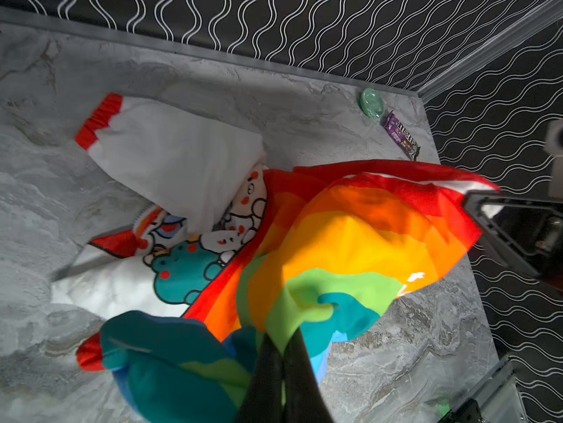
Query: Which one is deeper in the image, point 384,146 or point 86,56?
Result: Point 384,146.
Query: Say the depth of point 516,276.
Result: 23.7 in.
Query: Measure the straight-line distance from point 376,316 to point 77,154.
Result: 14.8 in.
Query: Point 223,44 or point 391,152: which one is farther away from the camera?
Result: Point 391,152.
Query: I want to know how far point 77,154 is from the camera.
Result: 11.9 in.
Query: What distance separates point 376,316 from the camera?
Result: 5.3 in.
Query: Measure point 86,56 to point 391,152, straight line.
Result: 24.1 in.
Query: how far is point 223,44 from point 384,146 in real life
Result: 16.5 in.
